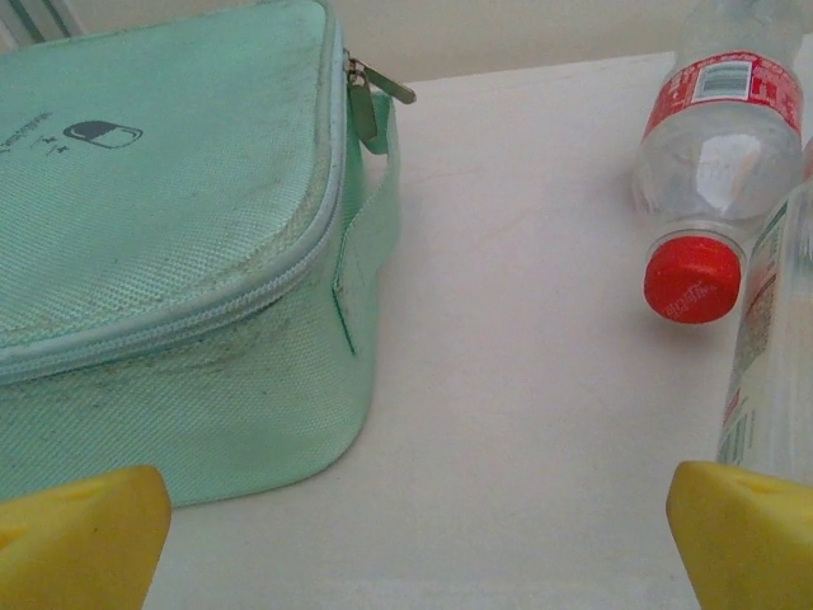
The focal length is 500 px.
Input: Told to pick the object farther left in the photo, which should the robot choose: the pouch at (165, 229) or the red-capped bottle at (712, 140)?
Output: the pouch
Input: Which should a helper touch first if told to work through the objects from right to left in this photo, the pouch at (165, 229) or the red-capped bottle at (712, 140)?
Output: the red-capped bottle
